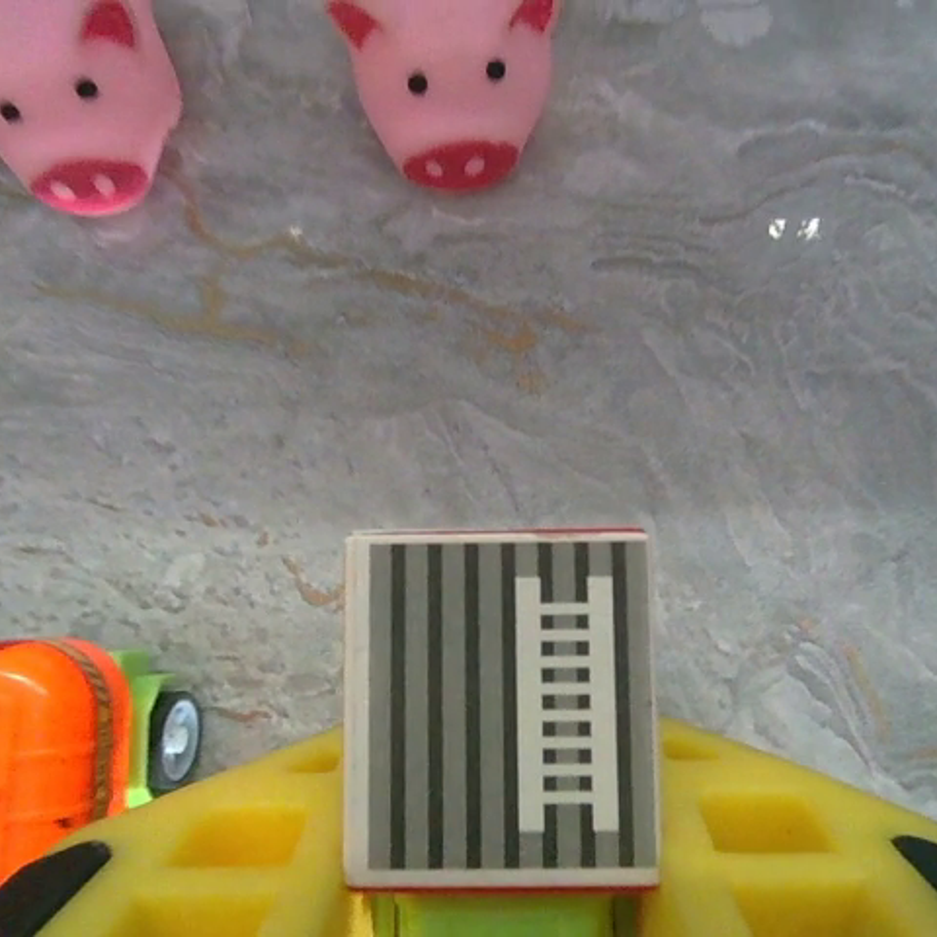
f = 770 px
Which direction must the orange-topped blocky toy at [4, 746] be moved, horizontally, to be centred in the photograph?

right

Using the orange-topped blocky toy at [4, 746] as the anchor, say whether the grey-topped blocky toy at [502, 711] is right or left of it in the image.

right

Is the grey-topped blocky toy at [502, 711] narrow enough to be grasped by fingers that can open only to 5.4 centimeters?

yes

